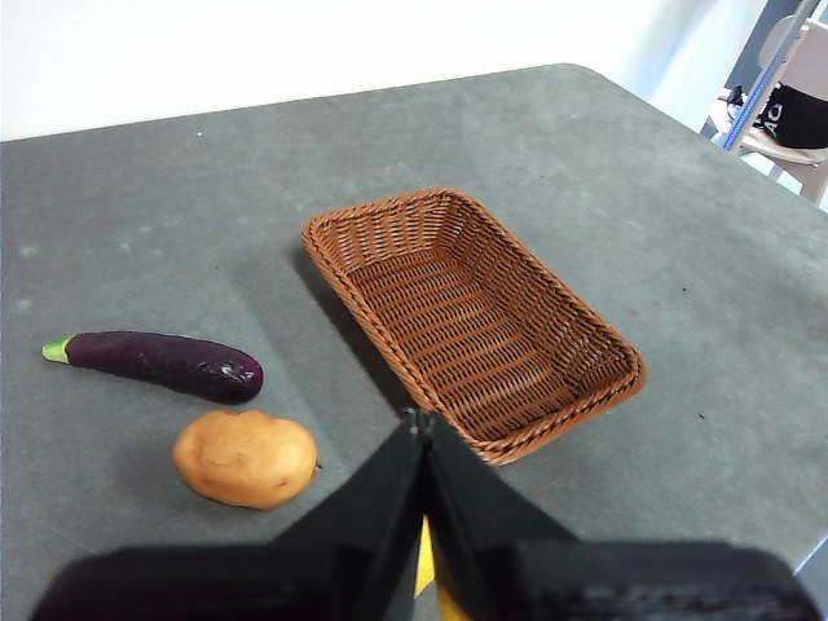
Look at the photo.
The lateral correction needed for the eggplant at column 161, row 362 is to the left.
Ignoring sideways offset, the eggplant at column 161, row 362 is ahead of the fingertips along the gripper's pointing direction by 291 millimeters.
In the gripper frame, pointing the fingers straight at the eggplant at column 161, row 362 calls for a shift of 200 millimeters to the left and 122 millimeters down.
